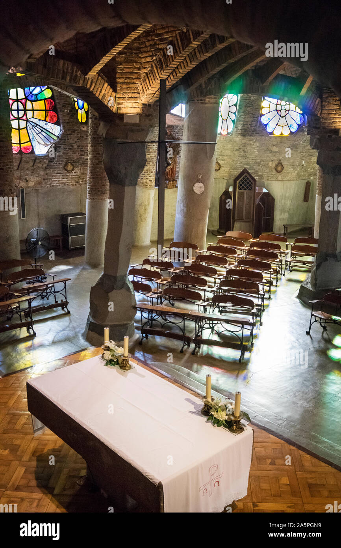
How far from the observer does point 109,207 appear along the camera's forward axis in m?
9.62

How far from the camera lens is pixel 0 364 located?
8859mm

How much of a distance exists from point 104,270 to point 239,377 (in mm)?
3424

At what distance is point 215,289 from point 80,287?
3.72 meters

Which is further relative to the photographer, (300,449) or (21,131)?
(21,131)

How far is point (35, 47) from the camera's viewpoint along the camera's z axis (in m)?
3.80

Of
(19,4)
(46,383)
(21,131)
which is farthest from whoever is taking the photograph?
(21,131)

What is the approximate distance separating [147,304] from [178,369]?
265cm

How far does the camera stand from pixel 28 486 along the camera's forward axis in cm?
545

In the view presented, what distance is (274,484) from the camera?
5.59 meters

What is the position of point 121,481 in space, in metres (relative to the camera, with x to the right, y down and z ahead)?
(-0.46, 1.91, 4.59)

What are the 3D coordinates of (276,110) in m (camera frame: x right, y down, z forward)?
(4.32, -6.63, 20.28)

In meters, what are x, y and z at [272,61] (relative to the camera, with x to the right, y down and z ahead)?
(2.71, -5.62, 13.21)

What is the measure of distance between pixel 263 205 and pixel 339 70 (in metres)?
18.8

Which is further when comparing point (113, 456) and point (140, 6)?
point (113, 456)

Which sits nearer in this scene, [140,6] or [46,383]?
[140,6]

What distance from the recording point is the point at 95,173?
1458 cm

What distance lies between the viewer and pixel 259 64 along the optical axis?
538 inches

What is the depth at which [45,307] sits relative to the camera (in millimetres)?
11219

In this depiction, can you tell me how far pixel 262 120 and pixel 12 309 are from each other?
14.0 metres

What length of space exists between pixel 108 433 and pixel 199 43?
6654 mm

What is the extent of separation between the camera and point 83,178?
1795 cm

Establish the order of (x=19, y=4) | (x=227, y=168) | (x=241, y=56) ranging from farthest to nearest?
(x=227, y=168) → (x=241, y=56) → (x=19, y=4)
